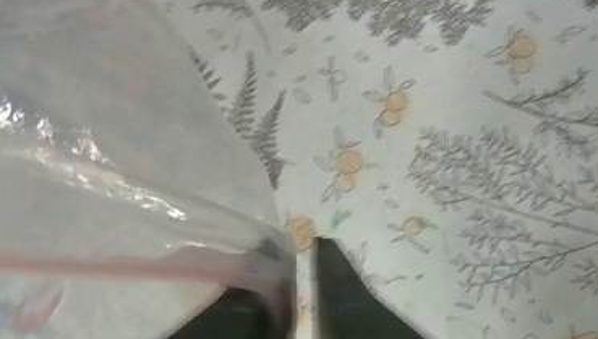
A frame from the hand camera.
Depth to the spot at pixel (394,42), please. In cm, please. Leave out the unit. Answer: 32.9
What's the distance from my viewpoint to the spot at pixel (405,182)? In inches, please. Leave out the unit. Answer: 12.9
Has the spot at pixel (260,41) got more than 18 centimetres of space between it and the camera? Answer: yes
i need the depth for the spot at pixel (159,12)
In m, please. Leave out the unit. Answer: 0.379
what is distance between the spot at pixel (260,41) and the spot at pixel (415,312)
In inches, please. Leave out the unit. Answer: 6.1
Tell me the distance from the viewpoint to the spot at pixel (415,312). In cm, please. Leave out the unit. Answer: 32.5
